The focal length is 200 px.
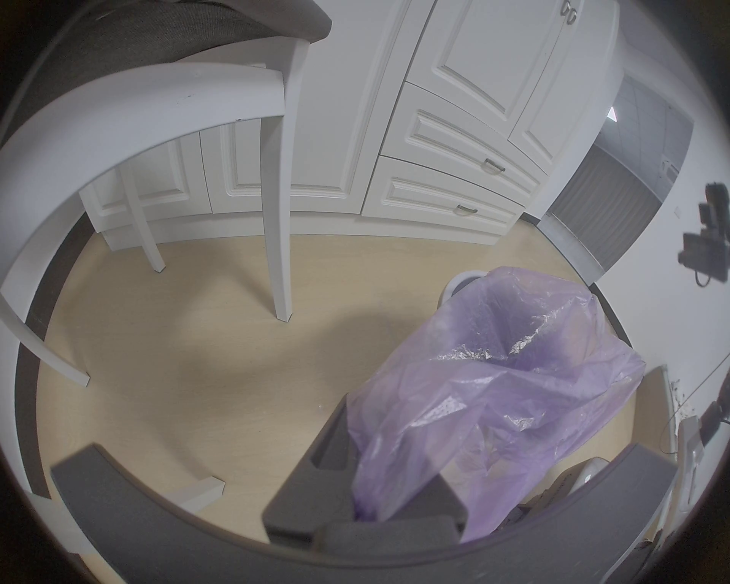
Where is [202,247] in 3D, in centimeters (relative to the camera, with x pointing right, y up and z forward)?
(-43.9, 12.3, 43.4)

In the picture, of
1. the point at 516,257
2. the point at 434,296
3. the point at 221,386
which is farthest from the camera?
the point at 516,257

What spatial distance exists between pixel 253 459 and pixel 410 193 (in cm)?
70.8

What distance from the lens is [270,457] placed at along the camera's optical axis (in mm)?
231

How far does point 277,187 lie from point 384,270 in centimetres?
41.2

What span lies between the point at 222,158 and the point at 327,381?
506mm

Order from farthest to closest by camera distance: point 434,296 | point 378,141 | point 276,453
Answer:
1. point 434,296
2. point 378,141
3. point 276,453

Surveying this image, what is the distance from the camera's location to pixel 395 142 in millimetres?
399

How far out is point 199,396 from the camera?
248mm

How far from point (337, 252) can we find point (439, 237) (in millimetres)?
441

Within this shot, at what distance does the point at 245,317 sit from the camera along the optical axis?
1.191 feet

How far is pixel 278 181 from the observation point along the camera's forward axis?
0.570 ft

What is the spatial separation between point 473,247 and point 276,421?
957mm

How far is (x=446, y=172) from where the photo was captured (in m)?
0.501

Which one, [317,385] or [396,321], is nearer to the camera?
[317,385]

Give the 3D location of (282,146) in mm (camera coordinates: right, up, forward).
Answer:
(-76, 136, 148)

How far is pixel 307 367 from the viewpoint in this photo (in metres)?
0.341

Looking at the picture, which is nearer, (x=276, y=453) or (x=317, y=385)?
(x=276, y=453)

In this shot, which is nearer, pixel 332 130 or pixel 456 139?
pixel 332 130

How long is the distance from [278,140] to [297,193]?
0.336 meters

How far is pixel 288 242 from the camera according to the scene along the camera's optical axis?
254 mm

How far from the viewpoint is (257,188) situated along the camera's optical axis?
40.0cm

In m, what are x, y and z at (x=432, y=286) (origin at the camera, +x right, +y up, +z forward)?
(0.202, 0.021, 0.575)
